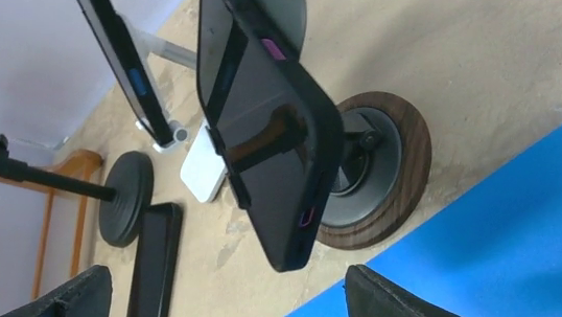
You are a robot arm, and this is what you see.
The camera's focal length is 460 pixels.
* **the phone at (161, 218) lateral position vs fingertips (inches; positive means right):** -3
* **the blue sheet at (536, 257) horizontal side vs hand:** right
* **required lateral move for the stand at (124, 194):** left
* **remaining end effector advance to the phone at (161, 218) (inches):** 8
